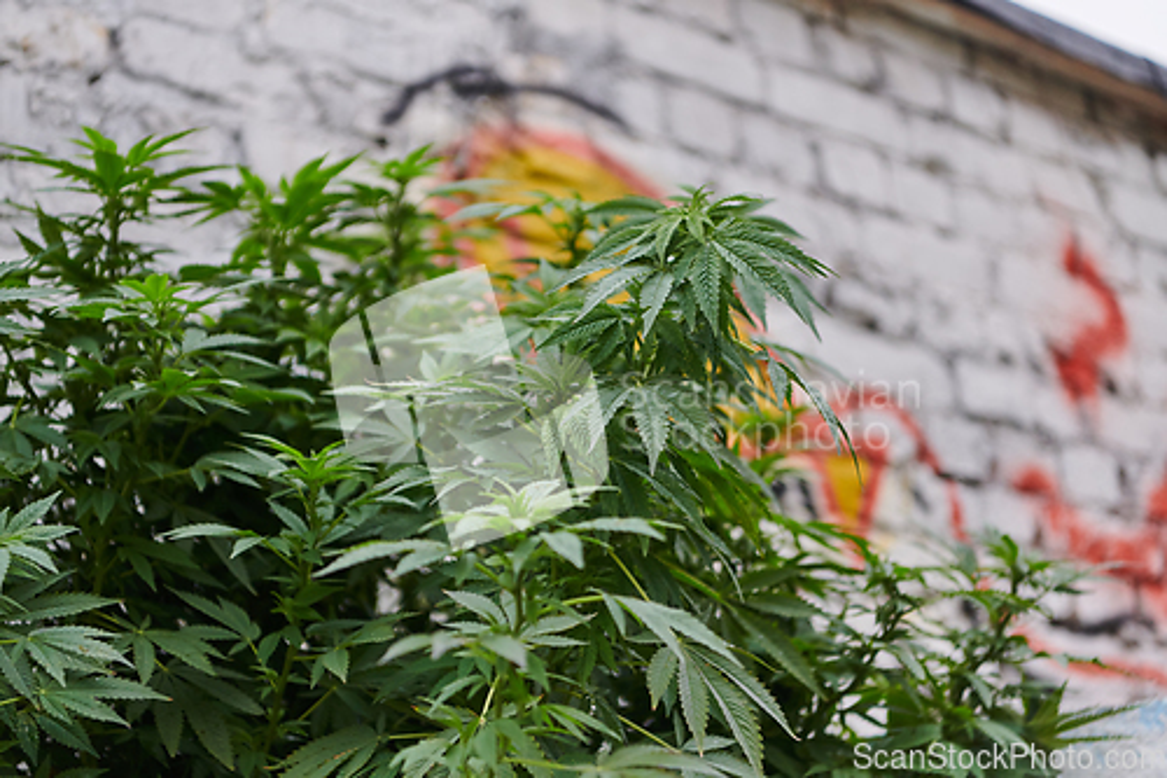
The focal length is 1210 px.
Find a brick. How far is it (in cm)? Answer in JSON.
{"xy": [888, 365], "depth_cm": 183.7}
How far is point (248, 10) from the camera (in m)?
1.597
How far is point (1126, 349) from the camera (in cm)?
202.8
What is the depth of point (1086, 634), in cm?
183.4
